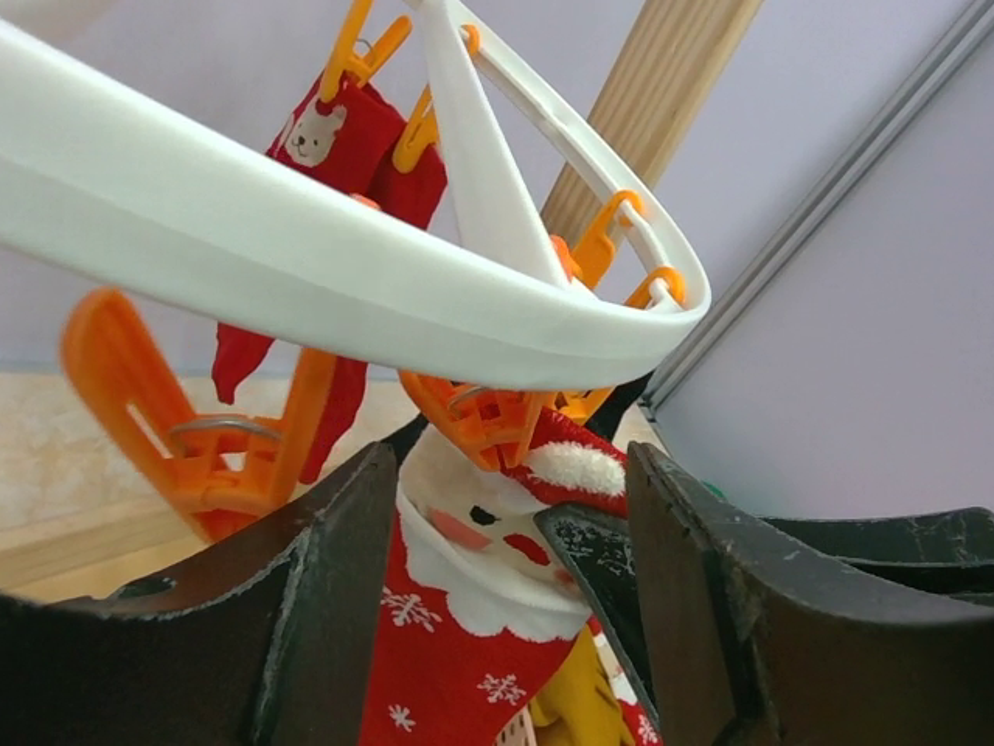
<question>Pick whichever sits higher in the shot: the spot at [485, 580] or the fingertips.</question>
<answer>The fingertips.</answer>
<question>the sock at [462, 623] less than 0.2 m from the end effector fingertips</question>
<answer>Yes.</answer>
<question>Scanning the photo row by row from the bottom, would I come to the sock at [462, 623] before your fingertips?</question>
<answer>Yes.</answer>
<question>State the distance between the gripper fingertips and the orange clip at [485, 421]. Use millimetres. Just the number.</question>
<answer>16</answer>
